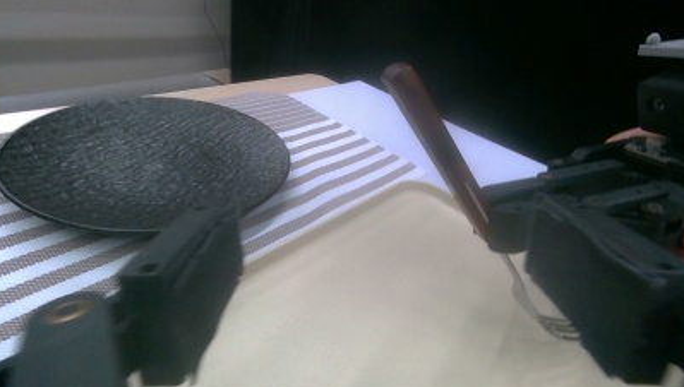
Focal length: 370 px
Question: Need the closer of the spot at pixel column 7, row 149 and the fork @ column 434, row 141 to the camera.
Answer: fork @ column 434, row 141

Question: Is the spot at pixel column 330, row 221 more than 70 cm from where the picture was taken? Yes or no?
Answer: no

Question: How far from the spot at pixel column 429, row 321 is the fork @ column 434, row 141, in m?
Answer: 0.139

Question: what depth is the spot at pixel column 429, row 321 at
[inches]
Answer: 9.5

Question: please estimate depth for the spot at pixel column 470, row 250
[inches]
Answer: 12.2

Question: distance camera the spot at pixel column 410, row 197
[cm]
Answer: 35.4

